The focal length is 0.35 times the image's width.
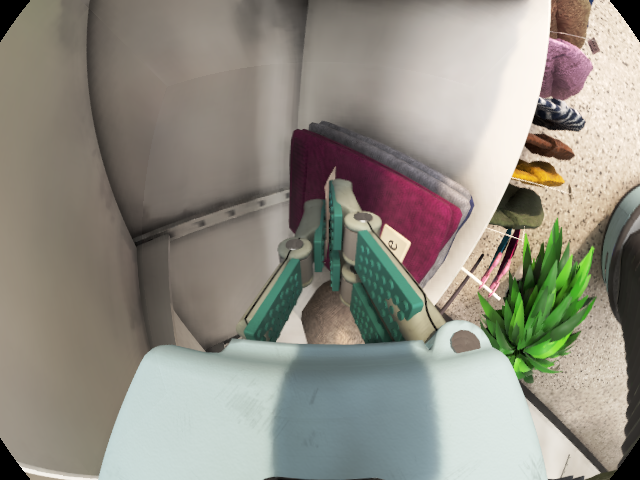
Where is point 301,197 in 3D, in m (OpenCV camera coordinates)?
(-0.023, -0.052, 0.272)

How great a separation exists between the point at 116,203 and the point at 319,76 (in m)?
0.334

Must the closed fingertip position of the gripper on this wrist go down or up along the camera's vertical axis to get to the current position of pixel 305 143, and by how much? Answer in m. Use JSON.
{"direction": "up", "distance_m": 0.095}

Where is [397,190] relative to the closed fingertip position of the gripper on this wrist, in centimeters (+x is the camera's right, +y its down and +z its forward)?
(5.4, -2.9, 3.2)

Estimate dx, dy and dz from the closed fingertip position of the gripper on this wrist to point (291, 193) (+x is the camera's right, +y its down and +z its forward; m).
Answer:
(-0.041, -0.052, 0.159)

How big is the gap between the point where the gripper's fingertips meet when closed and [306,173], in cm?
13.8

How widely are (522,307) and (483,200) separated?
48.3 cm

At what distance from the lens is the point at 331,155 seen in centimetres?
20.6

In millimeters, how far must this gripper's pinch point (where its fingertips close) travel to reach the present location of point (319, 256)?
32

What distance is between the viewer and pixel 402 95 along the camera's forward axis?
7.34 inches

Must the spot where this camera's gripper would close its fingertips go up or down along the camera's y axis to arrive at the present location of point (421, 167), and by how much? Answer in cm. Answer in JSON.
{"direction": "up", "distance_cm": 5.3}

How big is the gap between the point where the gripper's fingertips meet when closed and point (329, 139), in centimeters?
13.6

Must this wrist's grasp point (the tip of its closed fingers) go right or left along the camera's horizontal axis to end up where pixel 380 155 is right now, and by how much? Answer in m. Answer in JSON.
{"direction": "right", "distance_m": 0.050}

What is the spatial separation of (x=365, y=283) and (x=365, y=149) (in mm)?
158

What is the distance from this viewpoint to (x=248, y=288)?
0.529 m

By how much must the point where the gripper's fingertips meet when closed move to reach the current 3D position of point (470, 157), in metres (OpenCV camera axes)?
(0.128, -0.064, 0.030)

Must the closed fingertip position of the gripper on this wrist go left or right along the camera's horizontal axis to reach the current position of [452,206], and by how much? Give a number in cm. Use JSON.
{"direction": "right", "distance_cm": 9.1}

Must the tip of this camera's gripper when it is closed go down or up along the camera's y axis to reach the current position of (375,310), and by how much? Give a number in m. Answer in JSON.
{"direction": "down", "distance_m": 0.036}

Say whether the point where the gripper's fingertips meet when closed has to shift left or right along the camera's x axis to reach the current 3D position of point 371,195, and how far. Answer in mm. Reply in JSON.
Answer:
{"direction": "right", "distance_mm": 39}

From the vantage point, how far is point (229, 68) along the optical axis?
0.233 metres
